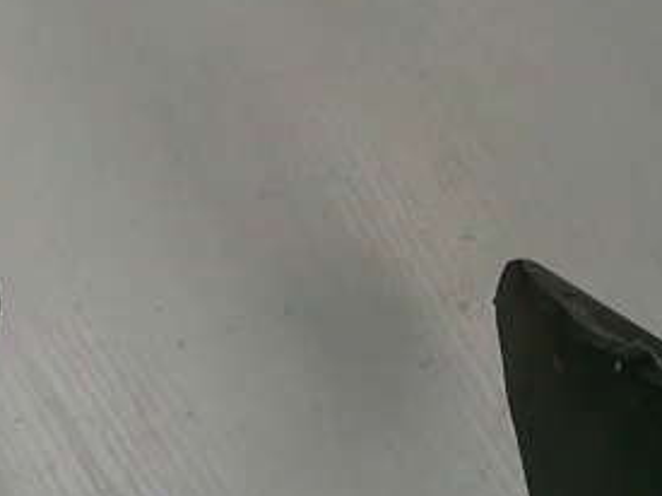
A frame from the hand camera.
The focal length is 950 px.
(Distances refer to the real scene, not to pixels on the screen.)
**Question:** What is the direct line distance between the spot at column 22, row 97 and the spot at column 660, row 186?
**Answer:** 0.223 m

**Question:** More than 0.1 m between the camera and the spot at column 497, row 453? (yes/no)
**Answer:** Yes

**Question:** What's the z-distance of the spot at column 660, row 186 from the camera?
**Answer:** 0.320 m

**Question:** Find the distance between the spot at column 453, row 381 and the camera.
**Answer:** 0.321 m

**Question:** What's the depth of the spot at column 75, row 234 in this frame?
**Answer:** 0.326 m

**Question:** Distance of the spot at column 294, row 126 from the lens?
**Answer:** 0.325 m

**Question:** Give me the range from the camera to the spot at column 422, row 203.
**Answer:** 0.323 m

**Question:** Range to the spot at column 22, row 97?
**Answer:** 0.329 m

